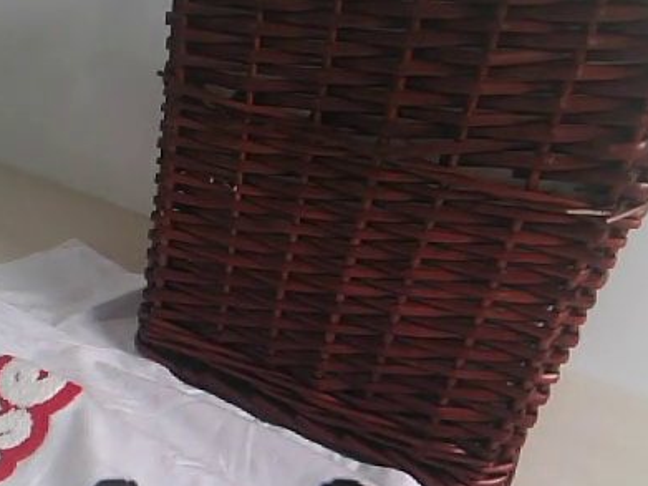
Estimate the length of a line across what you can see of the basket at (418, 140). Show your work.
Physical size ≈ 27.3 cm
Opposite edges: (158, 192), (624, 242)
Apparent size = √((624 - 158)² + (242 - 192)²) = 469 px
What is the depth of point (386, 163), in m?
0.440
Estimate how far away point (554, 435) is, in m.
0.571
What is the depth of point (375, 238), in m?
0.462
